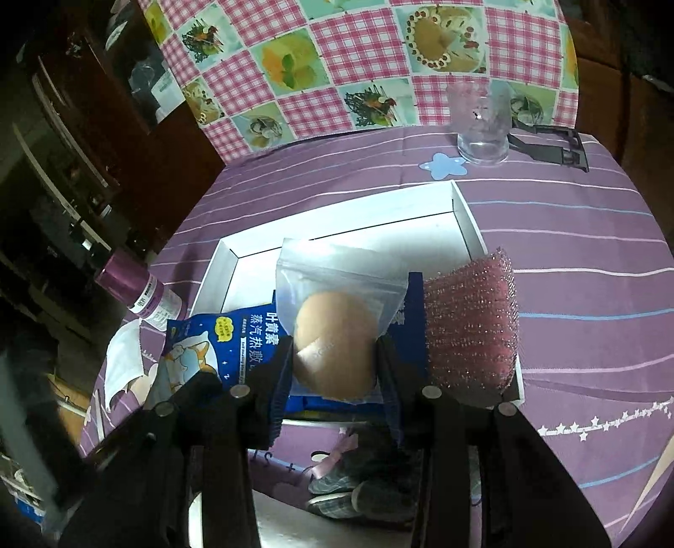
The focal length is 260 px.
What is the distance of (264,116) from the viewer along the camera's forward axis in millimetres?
435

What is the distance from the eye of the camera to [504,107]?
0.650 feet

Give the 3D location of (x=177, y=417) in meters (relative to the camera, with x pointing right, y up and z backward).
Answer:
(-0.049, -0.043, -0.061)

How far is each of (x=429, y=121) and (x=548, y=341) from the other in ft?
1.281

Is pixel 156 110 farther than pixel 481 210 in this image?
Yes

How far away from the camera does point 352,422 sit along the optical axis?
12.6 centimetres

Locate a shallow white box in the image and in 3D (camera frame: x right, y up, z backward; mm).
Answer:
(461,215), at (113, 55, -205)

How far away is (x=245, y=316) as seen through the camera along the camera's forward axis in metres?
0.205

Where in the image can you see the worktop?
[569, 261]

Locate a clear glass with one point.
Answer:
(482,127)

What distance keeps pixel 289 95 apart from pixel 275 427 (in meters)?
0.491

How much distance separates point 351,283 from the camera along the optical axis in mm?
126

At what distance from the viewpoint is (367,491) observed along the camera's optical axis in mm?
80

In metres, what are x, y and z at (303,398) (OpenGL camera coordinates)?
(-0.018, -0.072, -0.143)

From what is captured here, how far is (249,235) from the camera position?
0.938 feet

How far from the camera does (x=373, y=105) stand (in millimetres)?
367

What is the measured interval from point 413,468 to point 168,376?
0.609ft

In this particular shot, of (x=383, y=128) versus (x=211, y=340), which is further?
(x=383, y=128)

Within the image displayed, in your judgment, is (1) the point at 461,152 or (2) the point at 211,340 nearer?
(2) the point at 211,340

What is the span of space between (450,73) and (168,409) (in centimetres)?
45.7
